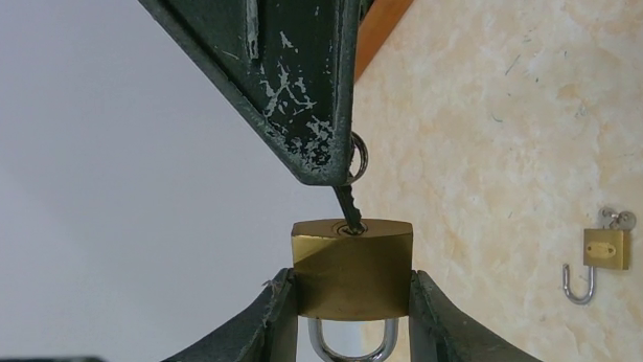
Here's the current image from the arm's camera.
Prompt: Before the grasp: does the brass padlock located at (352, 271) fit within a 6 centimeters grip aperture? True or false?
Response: True.

